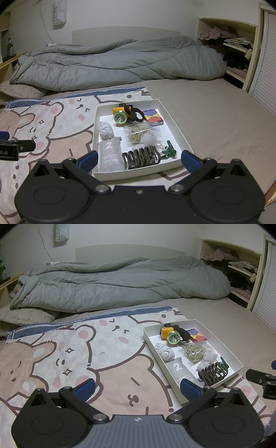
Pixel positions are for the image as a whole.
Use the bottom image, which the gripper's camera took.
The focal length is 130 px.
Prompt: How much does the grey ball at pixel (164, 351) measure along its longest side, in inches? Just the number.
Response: 2.8

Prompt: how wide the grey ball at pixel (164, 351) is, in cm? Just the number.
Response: 4.4

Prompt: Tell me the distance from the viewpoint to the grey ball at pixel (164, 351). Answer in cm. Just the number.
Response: 41.0

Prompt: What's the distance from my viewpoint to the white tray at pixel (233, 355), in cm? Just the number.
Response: 38.0

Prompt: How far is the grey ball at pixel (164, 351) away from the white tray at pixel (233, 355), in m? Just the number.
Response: 0.266

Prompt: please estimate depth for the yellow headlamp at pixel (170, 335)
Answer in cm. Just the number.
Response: 44.9

